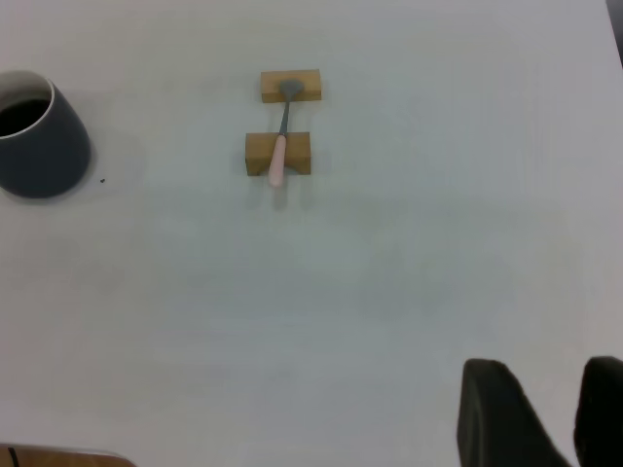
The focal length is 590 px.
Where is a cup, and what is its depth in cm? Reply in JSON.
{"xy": [39, 146], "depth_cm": 49.5}
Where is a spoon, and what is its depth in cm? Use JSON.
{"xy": [279, 148], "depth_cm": 52.8}
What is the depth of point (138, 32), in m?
0.639
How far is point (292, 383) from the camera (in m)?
0.465
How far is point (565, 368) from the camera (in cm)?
46.9
